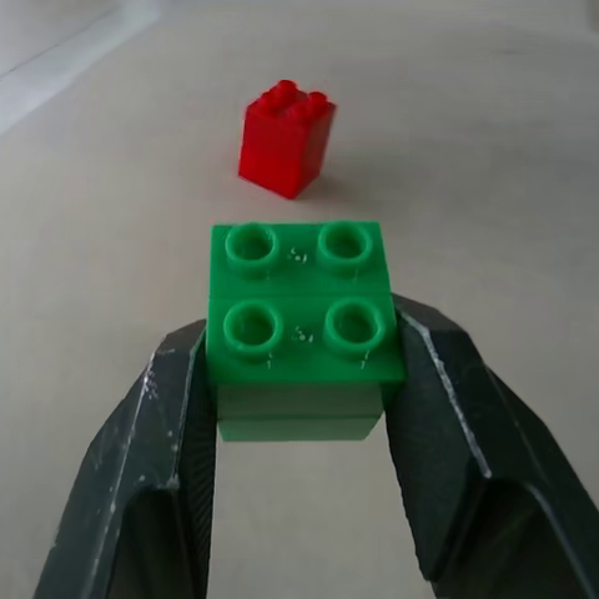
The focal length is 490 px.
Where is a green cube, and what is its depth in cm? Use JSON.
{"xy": [303, 346], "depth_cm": 8.4}
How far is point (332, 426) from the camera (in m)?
0.10
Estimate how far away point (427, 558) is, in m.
0.07
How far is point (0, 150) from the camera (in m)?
0.24
